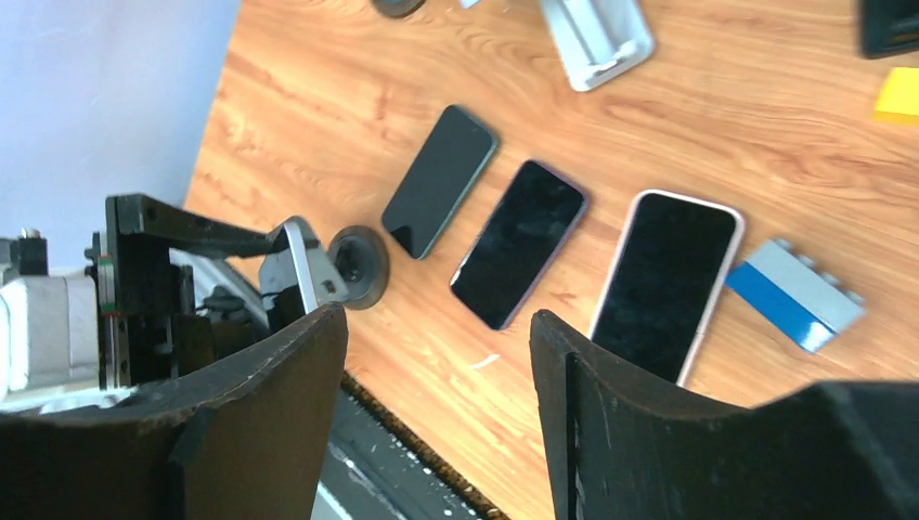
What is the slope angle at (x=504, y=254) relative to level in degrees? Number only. 1
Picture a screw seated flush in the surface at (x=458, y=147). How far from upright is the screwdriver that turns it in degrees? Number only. 1
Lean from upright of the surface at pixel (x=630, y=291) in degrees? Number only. 90
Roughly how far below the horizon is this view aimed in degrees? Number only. 58
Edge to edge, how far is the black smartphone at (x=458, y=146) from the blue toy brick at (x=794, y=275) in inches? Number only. 8.7
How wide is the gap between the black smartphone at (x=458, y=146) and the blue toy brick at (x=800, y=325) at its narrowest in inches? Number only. 8.5
